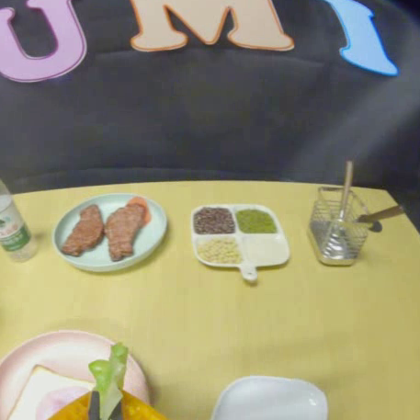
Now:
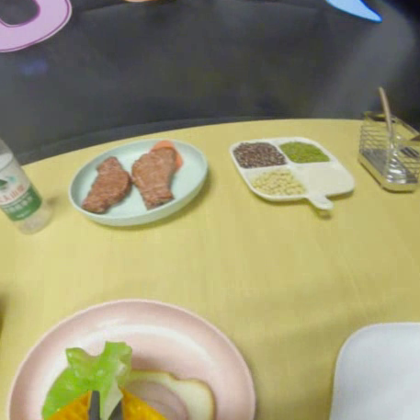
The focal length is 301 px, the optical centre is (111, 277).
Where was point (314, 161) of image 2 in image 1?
[261, 231]
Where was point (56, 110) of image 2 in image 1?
[58, 146]
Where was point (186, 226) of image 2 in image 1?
[137, 278]
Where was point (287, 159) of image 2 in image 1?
[237, 228]
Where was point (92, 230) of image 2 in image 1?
[65, 269]
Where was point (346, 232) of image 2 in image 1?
[264, 299]
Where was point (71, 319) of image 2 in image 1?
[39, 337]
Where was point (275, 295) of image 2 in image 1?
[187, 342]
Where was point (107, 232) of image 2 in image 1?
[76, 273]
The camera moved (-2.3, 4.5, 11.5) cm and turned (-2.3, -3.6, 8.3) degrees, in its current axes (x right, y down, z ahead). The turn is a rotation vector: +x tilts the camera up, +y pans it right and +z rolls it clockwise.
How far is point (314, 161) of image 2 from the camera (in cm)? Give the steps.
Match in image 1: (261, 231)
Lens distortion: too large to triangulate
Depth ≈ 33.9 cm
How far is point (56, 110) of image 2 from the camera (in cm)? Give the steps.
Match in image 1: (58, 146)
Lens distortion: too large to triangulate
Depth ≈ 60.7 cm
